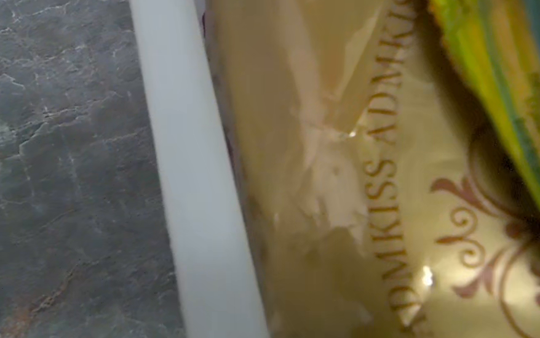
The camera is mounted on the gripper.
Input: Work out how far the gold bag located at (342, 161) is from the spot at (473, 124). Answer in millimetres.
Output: 26 millimetres
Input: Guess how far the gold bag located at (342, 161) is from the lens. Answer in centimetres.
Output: 9.4 centimetres
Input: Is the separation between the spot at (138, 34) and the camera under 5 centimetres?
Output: no
